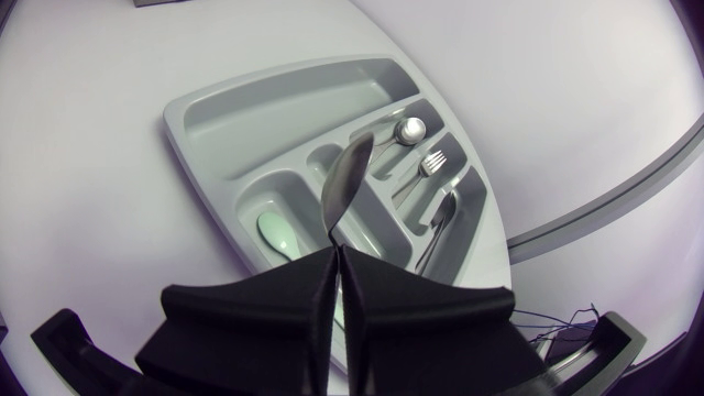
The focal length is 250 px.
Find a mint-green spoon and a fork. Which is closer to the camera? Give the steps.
Mint-green spoon: pixel (275, 227), depth ≈ 19.1 cm
Fork: pixel (433, 161), depth ≈ 37.3 cm
Comparison: 19.1 < 37.3
Closer to the camera: mint-green spoon
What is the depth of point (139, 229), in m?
0.13
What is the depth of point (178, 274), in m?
0.14
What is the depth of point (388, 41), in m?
0.58
